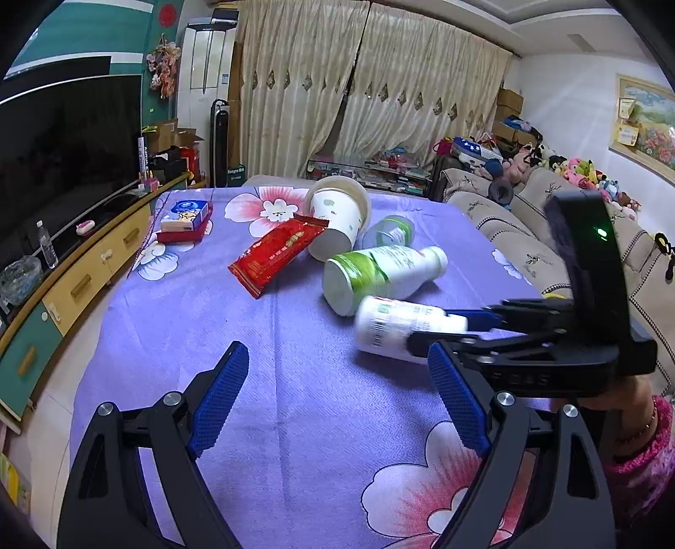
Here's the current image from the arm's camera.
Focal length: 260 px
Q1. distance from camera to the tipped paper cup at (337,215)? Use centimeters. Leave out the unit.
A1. 29.5

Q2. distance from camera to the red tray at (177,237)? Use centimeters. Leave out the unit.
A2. 30.2

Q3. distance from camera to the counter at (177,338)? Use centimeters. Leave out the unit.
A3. 19.3

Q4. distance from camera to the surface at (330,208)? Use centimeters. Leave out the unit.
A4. 30.1

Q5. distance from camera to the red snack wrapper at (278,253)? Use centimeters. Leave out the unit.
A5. 27.0

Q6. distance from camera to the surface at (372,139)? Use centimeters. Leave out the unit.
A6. 252.7

